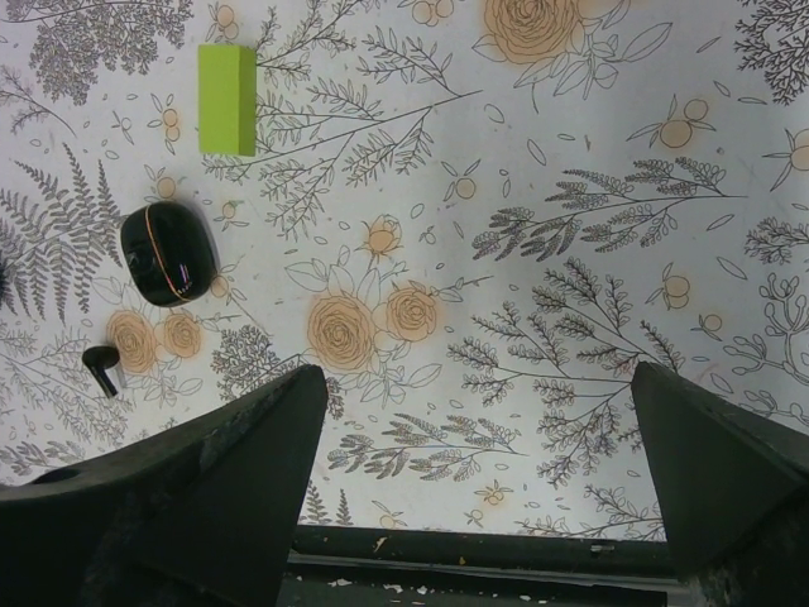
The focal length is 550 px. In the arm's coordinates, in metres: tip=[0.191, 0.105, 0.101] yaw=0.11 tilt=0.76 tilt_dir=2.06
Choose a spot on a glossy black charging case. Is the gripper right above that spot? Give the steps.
Glossy black charging case: pixel (166, 240)
Going straight down, the gripper lands at: (553, 313)
Error right in the picture ≈ -0.194 m
Error up in the picture ≈ 0.030 m
Picture right, in the arm's axes = (cos(yaw), sin(yaw)) = (cos(0.11), sin(0.11)) = (0.994, 0.110)
Picture up, in the arm's axes = (-sin(yaw), cos(yaw)) = (-0.110, 0.994)
Move = error right · picture right + error up · picture up = -0.194 · (0.994, 0.110) + 0.030 · (-0.110, 0.994) = (-0.196, 0.008) m
Target = tip + move = (0.191, 0.105) + (-0.196, 0.008) = (-0.005, 0.113) m
Distance to move = √((-0.196)² + 0.008²) = 0.196 m
Lined up (within 0.02 m)? 0.196 ≥ 0.02, so no
